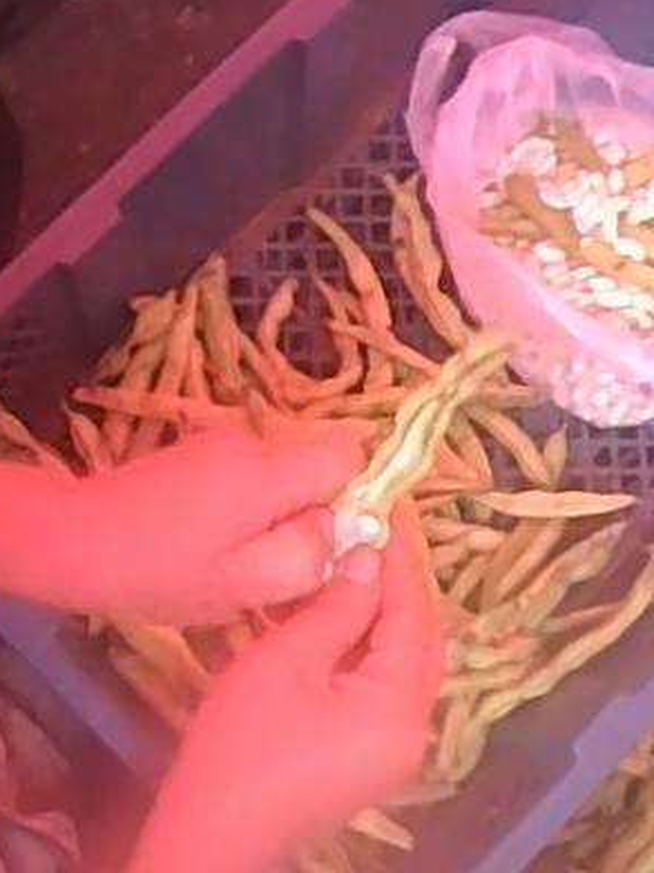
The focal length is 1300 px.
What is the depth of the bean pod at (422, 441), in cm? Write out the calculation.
Endpoints: (488, 330), (336, 557)
Actual span ≈ 9.2 cm
Apparent span = sqrt((488 - 336)^2 + (557 - 330)^2) = 273 px
Distance from the camera = focal length * actual span / apparent span = 1300 * 9.2 / 273 = 43.8 cm
